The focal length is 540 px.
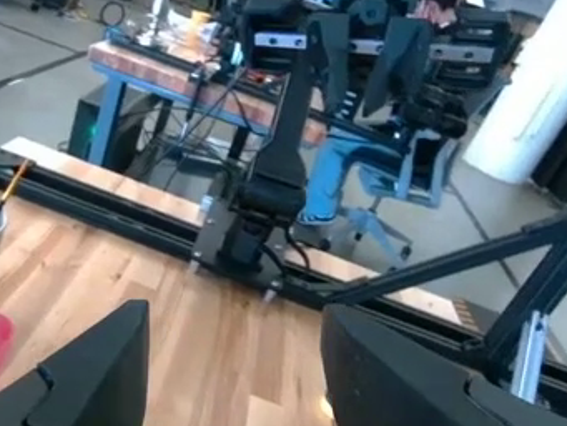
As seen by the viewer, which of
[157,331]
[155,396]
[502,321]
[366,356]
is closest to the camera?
[366,356]

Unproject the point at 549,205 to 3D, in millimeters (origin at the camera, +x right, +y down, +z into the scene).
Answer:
(2529, -60, 5716)

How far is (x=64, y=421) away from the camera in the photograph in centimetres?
5.7

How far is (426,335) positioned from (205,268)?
12.43 inches

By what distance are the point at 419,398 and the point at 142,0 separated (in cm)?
659.9

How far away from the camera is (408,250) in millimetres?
3303

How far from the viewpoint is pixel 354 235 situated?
317.2 centimetres

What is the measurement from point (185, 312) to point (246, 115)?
117.7cm

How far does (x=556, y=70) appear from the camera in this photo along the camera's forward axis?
5404 mm

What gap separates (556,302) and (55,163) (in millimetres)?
707

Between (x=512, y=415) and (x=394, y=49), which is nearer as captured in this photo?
(x=512, y=415)

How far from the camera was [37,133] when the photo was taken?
2939mm

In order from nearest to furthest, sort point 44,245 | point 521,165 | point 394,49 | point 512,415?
point 512,415
point 394,49
point 44,245
point 521,165

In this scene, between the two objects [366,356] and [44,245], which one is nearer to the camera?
[366,356]

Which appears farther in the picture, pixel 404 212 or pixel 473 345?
pixel 404 212

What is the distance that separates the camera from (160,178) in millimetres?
2717

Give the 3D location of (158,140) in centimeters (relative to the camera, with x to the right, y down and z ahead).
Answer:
(-65.8, -38.1, 279.0)

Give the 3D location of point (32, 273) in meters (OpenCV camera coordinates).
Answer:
(-0.278, 0.067, 0.560)

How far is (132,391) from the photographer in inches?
3.29

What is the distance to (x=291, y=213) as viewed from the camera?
2.260ft

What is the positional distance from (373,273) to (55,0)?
5.91 m

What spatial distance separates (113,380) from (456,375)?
47mm

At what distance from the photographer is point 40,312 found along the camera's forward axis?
51.3cm
